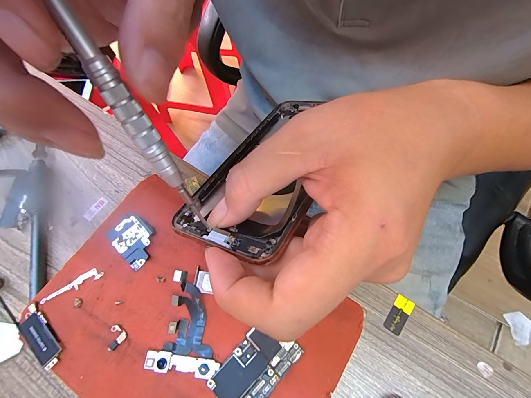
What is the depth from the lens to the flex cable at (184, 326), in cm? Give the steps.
Edge pixels: (185, 271), (173, 353)
True size across the view ≈ 4.4 cm
Apparent size = √((185 - 173)² + (353 - 271)²) = 83 px
Focal length ≈ 270 px
Depth = focal length · true size / apparent size = 270 · 4.4 / 83 = 14.3 cm
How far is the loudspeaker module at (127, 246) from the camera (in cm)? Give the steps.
Edge pixels: (110, 229), (143, 265)
True size across the view ≈ 2.9 cm
Apparent size = √((143 - 110)² + (265 - 229)²) = 49 px
Depth = focal length · true size / apparent size = 270 · 2.9 / 49 = 16.0 cm
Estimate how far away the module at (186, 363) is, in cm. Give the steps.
Edge pixels: (144, 359), (217, 371)
True size across the view ≈ 3.7 cm
Apparent size = √((217 - 144)² + (371 - 359)²) = 74 px
Depth = focal length · true size / apparent size = 270 · 3.7 / 74 = 13.5 cm
